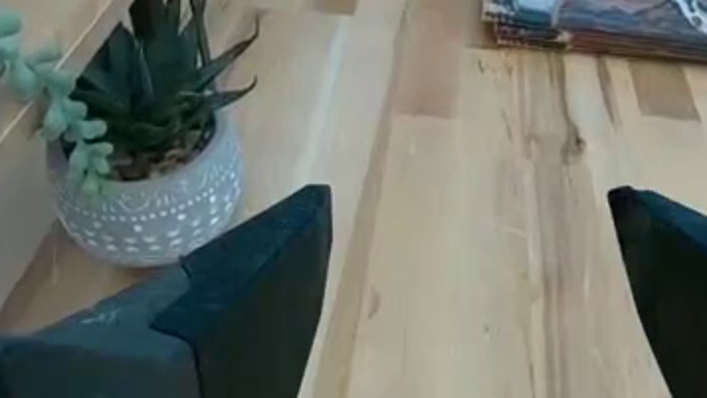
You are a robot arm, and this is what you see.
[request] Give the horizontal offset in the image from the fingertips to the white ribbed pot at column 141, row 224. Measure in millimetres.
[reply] 150 left
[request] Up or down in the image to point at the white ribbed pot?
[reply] down
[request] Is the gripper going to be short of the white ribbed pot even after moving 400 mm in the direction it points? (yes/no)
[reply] No.
